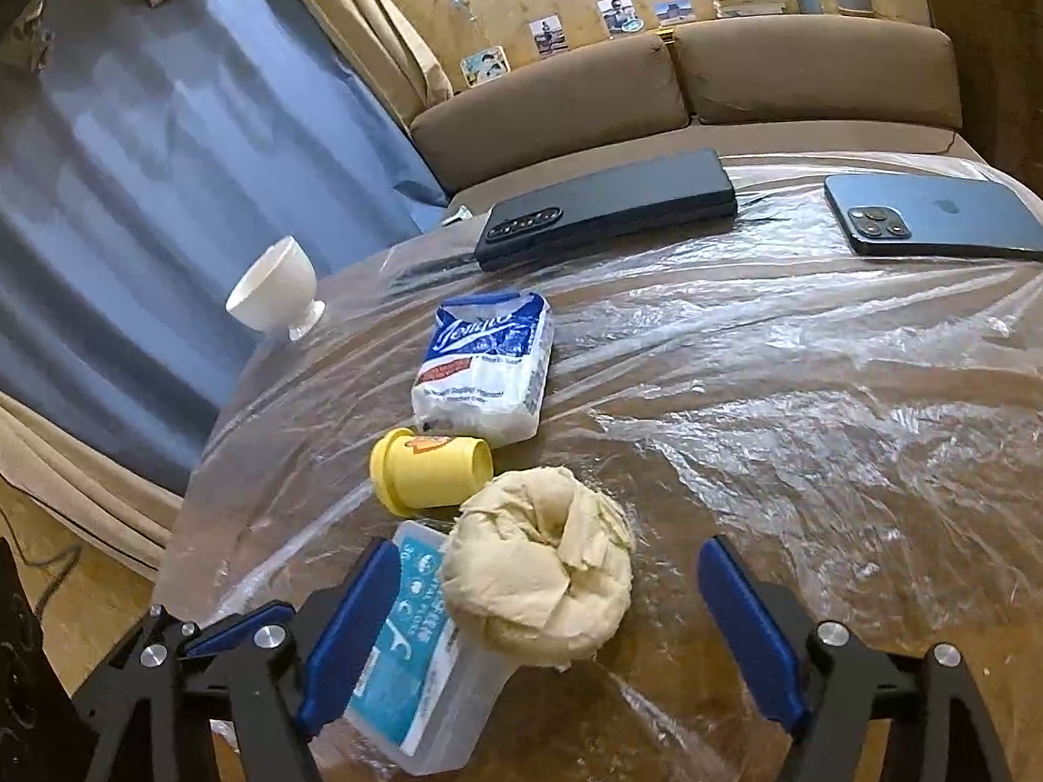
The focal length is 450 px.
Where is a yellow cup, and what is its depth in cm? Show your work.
Location: (428, 480)
Edges: (369, 473), (492, 473)
Size in pixels = 492 - 369 = 123 px
Real size ~ 4.7 cm
Depth = focal length * real size / size in pixels = 450 * 4.7 / 123 = 17.2 cm
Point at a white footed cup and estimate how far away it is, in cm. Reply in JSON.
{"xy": [275, 292], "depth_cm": 28.5}
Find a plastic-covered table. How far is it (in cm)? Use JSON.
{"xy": [830, 450], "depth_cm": 12.6}
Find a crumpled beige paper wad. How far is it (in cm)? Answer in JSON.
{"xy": [540, 569], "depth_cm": 10.5}
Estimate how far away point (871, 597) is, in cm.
9.8
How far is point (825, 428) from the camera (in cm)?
13.0
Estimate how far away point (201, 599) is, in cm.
22.1
